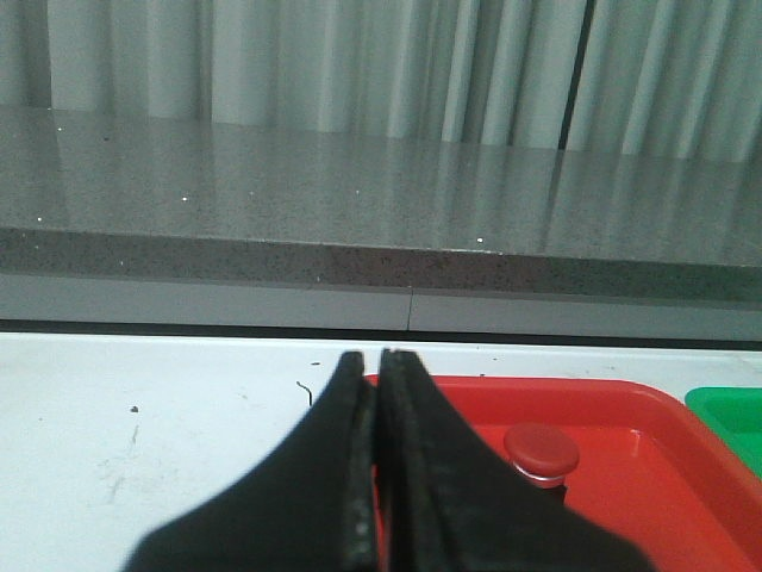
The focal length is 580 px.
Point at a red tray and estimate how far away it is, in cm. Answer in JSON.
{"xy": [655, 477], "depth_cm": 40.2}
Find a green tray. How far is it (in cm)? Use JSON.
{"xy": [731, 410], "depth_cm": 45.7}
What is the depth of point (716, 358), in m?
0.59
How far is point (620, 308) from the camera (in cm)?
58.1
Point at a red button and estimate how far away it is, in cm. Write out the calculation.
Location: (538, 447)
Edge pixels: (504, 442), (579, 457)
Size in pixels = √((579 − 504)² + (457 − 442)²) = 76 px
Physical size ≈ 3.8 cm
Distance = focal length × physical size / size in pixels = 580 × 3.8 / 76 = 29.0 cm
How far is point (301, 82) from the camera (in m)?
1.11
